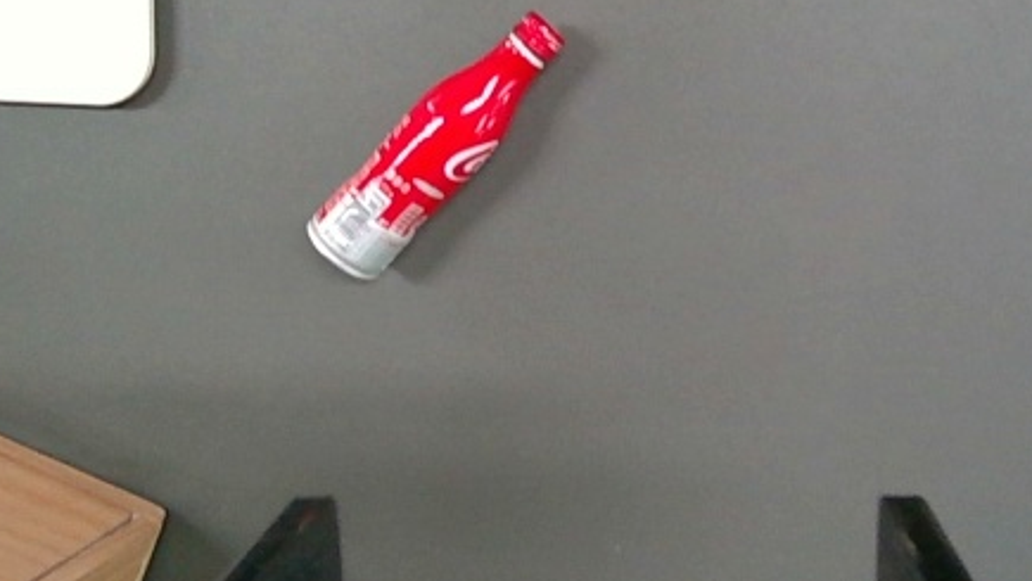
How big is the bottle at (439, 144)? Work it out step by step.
Actual size ≈ 18.9 cm
Opposite edges: (330, 261), (551, 26)
Size in pixels = √((551 - 330)² + (261 - 26)²) = 323 px
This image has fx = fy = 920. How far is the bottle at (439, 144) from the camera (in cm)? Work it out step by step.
Depth = focal length · actual size / size in pixels = 920 · 18.9 / 323 = 53.8 cm
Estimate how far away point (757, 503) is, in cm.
58.7
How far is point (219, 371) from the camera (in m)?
0.59
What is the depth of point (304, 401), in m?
0.59
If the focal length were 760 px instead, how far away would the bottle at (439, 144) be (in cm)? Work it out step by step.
Depth = focal length · actual size / size in pixels = 760 · 18.9 / 323 = 44.5 cm
